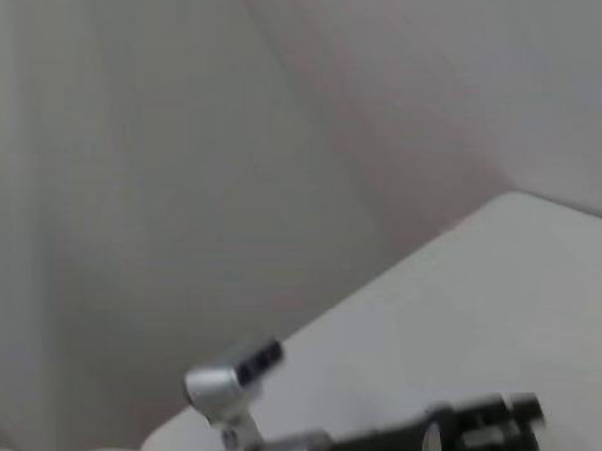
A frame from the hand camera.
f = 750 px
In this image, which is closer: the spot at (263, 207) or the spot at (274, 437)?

The spot at (274, 437).

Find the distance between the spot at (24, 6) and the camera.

About 1.56 meters.

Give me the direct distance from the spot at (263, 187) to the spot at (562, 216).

About 0.99 meters.

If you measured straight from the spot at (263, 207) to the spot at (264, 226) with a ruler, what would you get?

About 0.05 meters.

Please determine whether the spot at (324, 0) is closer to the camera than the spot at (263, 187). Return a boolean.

True

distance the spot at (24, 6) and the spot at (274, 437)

About 1.13 meters.

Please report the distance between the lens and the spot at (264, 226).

About 1.84 meters.

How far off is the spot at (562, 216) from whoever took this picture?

About 0.89 meters.

